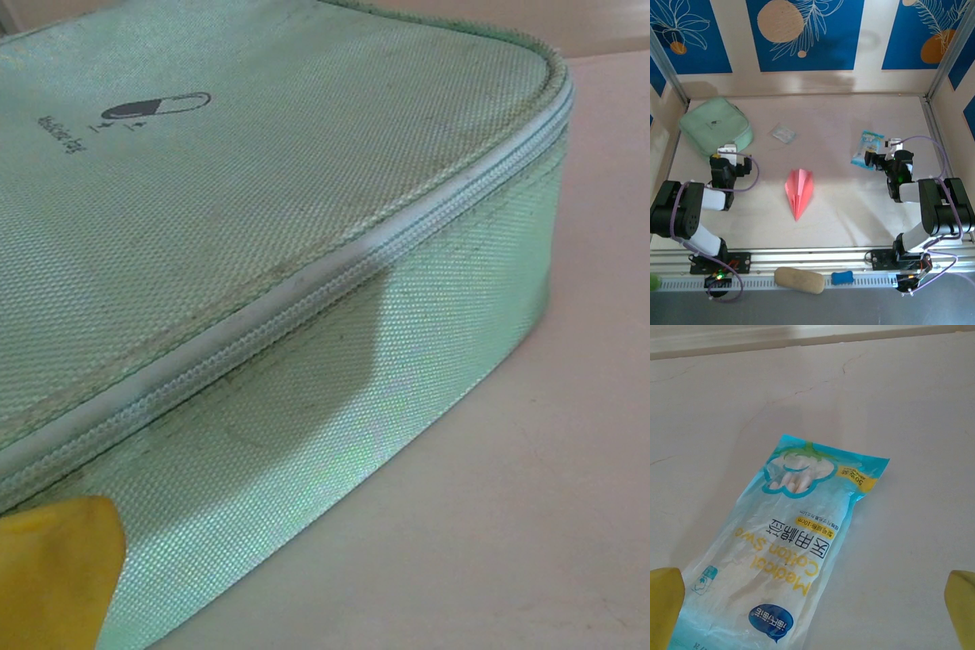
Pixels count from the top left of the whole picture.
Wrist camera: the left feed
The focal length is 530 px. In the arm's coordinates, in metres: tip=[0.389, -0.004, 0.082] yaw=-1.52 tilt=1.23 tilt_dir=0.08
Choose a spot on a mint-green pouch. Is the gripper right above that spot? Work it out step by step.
Mint-green pouch: pixel (215, 203)
Spot straight below the gripper: (414, 637)
Gap right in the image ≈ -0.042 m
Gap up in the image ≈ 0.079 m
Image right, in the arm's axes = (cos(yaw), sin(yaw)) = (cos(-1.52), sin(-1.52)) = (0.051, -0.999)
Image up, in the arm's axes = (-sin(yaw), cos(yaw)) = (0.999, 0.051)
Move = gap right · image right + gap up · image up = -0.042 · (0.051, -0.999) + 0.079 · (0.999, 0.051) = (0.077, 0.046) m
Target = tip + move = (0.389, -0.004) + (0.077, 0.046) = (0.466, 0.042) m
Distance to move = √(0.077² + 0.046²) = 0.090 m
Lined up (within 0.02 m)? 0.090 ≥ 0.02, so no
